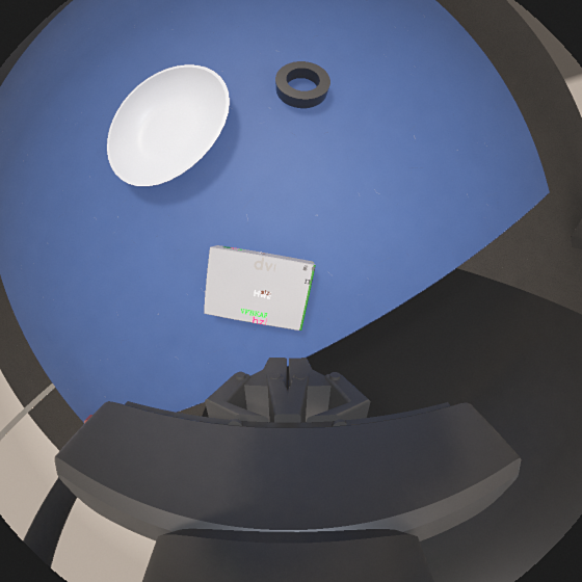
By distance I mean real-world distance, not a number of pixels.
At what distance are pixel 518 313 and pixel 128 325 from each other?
73.4 cm

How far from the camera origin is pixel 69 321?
8.91 inches

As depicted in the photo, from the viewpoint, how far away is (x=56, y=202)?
0.590ft

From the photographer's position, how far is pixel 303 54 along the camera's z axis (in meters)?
0.153

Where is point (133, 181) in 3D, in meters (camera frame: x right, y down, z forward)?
(-0.148, -0.103, 0.161)

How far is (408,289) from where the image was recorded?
0.742 ft

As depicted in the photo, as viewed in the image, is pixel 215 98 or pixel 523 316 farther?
pixel 523 316

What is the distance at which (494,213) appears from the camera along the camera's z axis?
20.3 cm

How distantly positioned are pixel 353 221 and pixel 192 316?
191 mm

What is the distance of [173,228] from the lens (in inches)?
7.97

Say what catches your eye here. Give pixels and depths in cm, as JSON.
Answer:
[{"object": "box", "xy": [258, 287], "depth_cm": 19.5}, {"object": "bowl", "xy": [167, 125], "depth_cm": 16.9}]

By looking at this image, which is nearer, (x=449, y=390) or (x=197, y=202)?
(x=197, y=202)

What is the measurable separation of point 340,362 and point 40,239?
0.732 meters

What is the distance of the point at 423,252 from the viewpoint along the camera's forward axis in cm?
21.6

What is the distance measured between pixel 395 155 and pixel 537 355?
44.1 centimetres

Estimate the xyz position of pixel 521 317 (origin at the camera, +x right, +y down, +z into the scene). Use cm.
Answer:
(51.9, 6.0, 32.5)

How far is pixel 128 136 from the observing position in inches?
6.32
